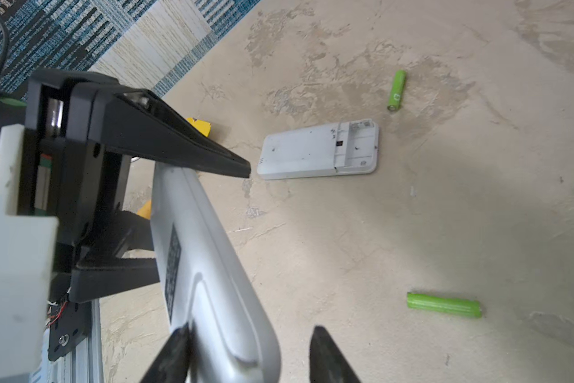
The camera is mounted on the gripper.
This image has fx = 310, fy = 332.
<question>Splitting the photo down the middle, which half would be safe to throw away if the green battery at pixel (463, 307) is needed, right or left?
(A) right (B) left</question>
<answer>(B) left</answer>
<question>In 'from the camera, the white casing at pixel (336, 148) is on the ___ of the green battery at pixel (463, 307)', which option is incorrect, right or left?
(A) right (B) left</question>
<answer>(A) right</answer>
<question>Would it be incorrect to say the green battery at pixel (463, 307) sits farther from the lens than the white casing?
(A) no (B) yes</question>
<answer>(B) yes</answer>
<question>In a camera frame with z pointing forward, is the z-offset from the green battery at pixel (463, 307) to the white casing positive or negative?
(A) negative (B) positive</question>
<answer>(B) positive</answer>
